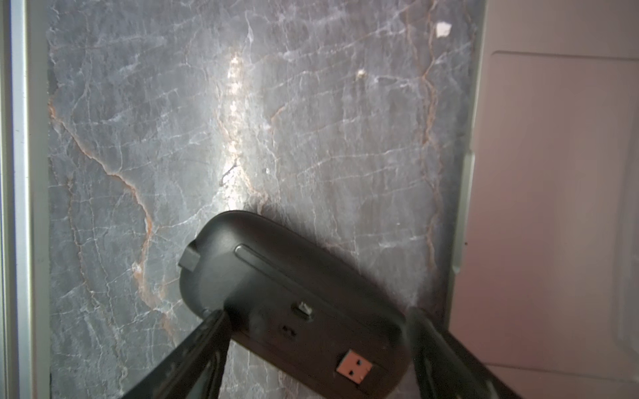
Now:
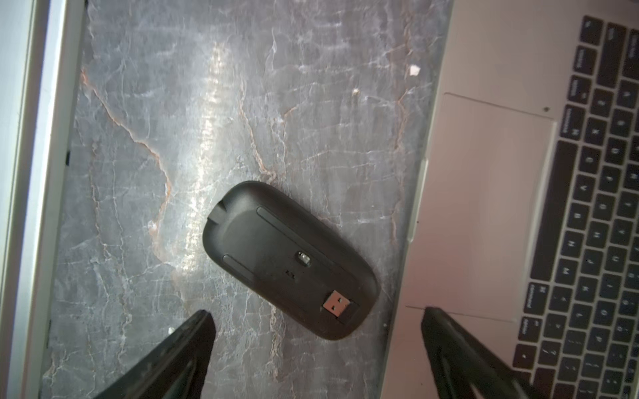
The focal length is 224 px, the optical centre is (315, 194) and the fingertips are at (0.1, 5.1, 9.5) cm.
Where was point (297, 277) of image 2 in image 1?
[298, 334]
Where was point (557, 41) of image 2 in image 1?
out of view
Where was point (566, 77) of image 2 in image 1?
out of view
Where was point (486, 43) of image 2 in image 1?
out of view
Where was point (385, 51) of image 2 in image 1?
[398, 11]
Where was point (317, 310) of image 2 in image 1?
[329, 376]
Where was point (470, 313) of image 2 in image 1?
[554, 369]
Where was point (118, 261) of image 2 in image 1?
[107, 310]
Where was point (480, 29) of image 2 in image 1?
out of view
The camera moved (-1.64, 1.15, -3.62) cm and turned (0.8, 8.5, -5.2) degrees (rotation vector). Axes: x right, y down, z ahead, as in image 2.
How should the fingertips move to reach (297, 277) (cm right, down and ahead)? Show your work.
Match in image 1: (298, 334)
Lens distortion: small
Without the rotation = (298, 334) rotated by (-0.8, -8.5, 5.2) degrees = (250, 339)
Disparity in y = 339 - 277 = 62 px
Pixels from centre = 339 - 194 = 145 px
Depth = (focal length * move down - pixels from centre * move ahead) / disparity = (224 * 1.15 - 145 * (-3.62)) / 62 = (257.6 - (-524.9)) / 62 = 782.5 / 62 = 12.6 cm
Right of the camera ~ -1.0 cm
Down from the camera ~ 4.3 cm
From the fingertips = (right, down, depth) - fingertips = (-1.0, 4.3, 12.6) - (0.1, 5.1, 9.5) = (-1.1, -0.8, 3.1) cm
Between the fingers? no
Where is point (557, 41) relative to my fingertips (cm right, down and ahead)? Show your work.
Match in image 1: out of view, so can't triangulate
Estimated depth ~ 15.2 cm
Right of the camera ~ 16.5 cm
Down from the camera ~ -9.7 cm
From the fingertips = (right, down, depth) - fingertips = (16.5, -9.7, 15.2) - (0.1, 5.1, 9.5) = (16.4, -14.8, 5.7) cm
Between the fingers? no
